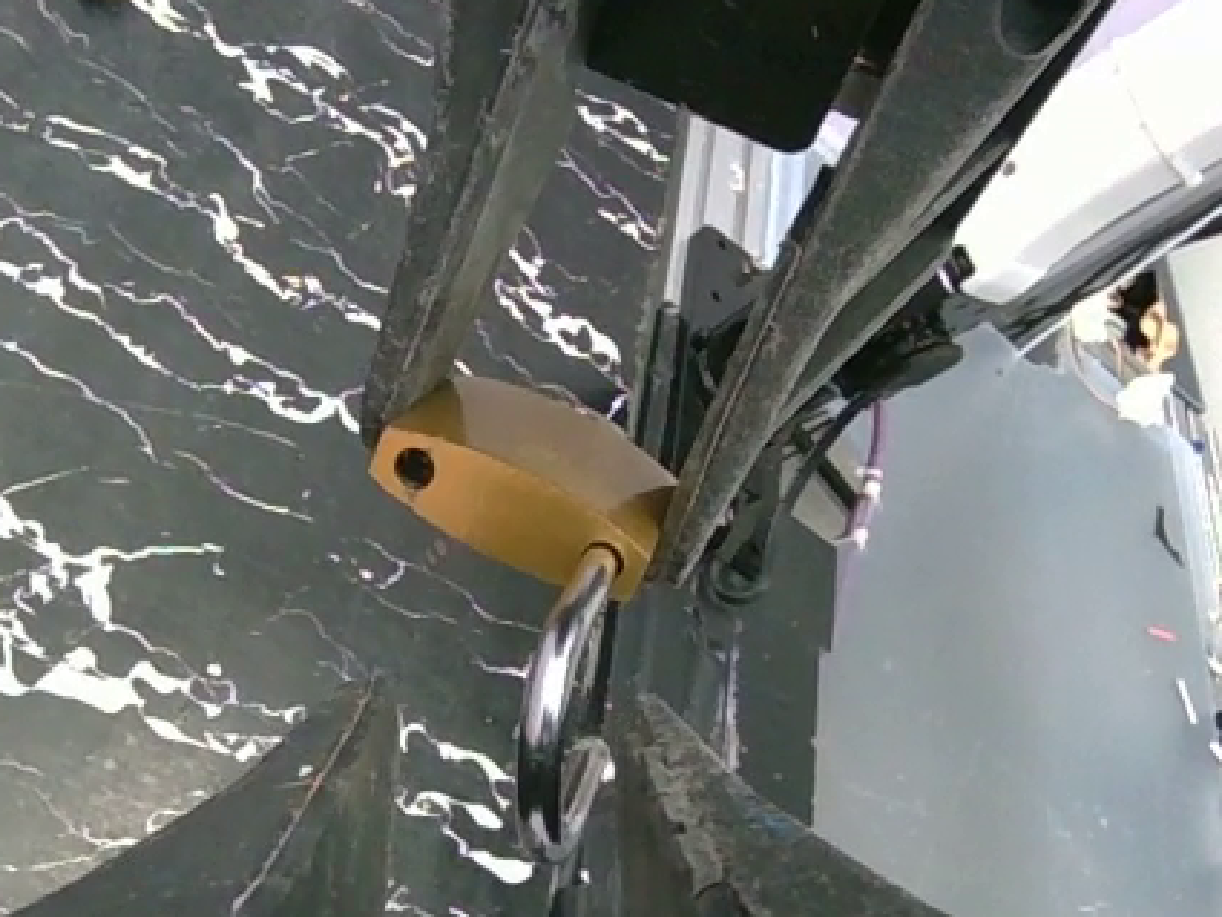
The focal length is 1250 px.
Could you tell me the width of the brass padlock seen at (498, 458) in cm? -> 3.6 centimeters.
